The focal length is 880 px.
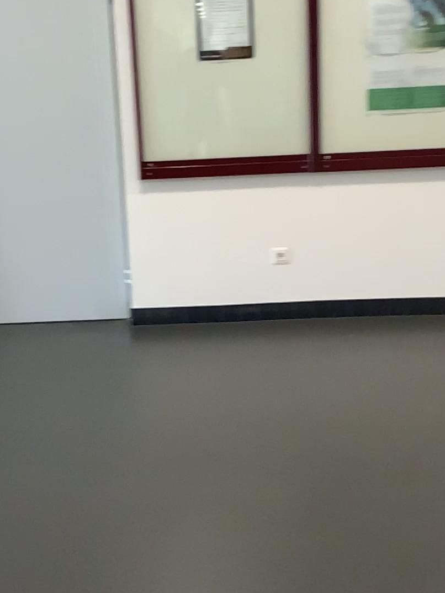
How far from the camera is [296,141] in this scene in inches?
177

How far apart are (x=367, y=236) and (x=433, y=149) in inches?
21.9

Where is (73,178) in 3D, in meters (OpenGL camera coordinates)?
(-0.80, 0.63, -4.65)

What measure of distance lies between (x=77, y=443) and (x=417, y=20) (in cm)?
262

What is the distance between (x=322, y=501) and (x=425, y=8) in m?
2.61

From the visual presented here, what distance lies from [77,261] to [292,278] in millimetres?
1169

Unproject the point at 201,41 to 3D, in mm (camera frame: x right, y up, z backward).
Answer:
(-102, 1273, -4334)

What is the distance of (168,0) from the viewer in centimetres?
429

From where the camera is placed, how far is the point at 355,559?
253cm

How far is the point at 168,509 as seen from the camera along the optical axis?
9.30ft

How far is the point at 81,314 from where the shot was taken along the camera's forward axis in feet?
15.9

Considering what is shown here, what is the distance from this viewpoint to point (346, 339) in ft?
14.4

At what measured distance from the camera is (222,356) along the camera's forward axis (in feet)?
13.9

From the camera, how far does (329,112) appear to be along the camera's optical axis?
4442mm

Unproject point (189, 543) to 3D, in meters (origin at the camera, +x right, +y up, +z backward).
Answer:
(-0.10, -0.72, -2.64)

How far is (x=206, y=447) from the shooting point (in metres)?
3.27
